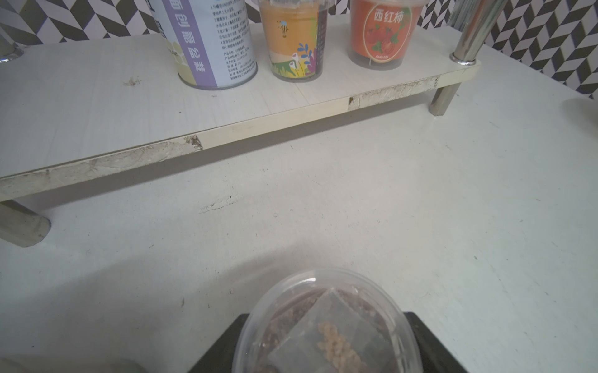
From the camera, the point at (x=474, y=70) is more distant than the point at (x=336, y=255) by 6.9 cm.
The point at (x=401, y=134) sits 27.2 cm from the camera.
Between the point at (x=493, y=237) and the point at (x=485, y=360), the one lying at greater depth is the point at (x=493, y=237).
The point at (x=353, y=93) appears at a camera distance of 19.7 cm.
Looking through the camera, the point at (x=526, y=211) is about 21.7 cm away.
